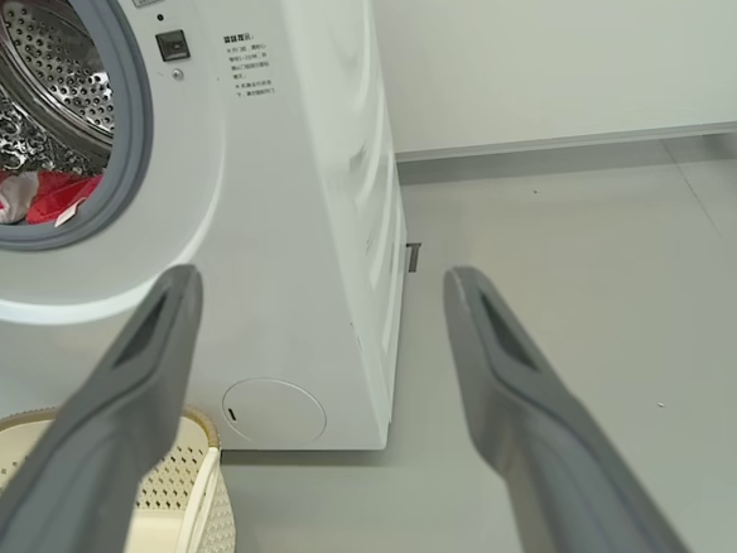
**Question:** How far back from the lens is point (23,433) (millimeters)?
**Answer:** about 604 millimetres

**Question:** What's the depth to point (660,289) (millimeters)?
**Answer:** about 865 millimetres

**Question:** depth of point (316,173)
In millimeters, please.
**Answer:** about 485 millimetres

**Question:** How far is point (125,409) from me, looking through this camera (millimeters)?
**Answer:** about 80 millimetres

